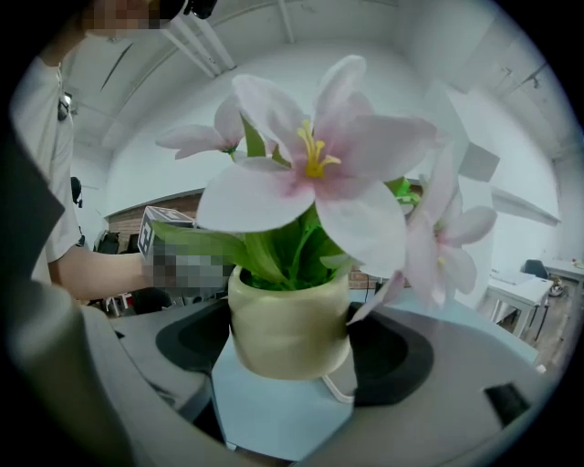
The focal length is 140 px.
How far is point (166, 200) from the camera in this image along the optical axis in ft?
3.44

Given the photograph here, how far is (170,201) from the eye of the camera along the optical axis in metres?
1.04

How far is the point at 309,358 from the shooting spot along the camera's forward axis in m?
0.07

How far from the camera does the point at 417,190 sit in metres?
0.67

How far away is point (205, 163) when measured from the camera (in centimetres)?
80.4

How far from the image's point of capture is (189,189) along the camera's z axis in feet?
2.74

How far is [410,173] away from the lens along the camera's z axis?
56.9 cm
